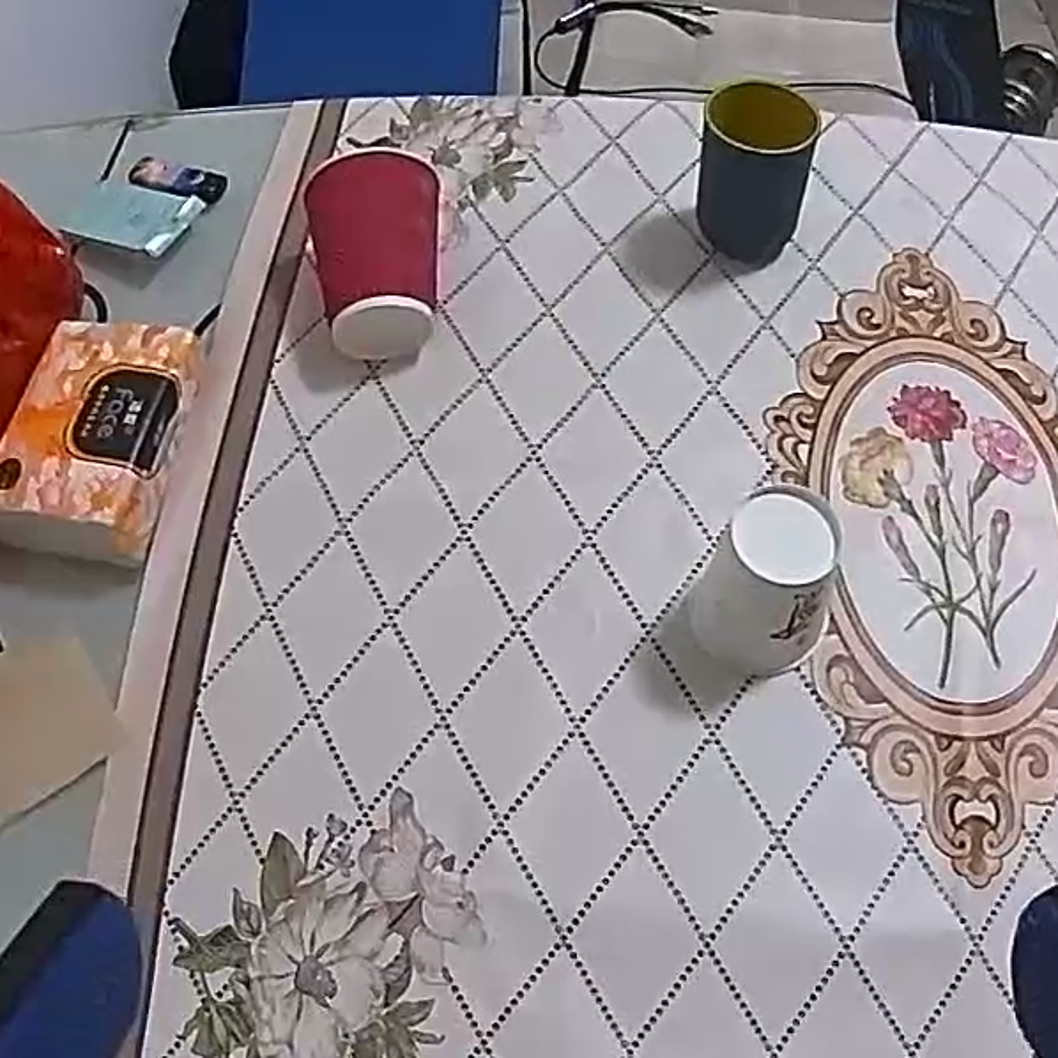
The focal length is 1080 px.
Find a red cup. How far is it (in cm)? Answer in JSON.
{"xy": [374, 255], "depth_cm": 60.3}
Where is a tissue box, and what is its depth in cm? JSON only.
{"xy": [96, 432], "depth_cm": 56.1}
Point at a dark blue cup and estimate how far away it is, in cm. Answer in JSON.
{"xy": [754, 170], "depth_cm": 61.1}
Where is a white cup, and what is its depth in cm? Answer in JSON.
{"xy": [763, 577], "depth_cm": 48.4}
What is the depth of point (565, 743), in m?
0.539
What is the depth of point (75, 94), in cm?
94.4
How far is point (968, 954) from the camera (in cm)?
48.7
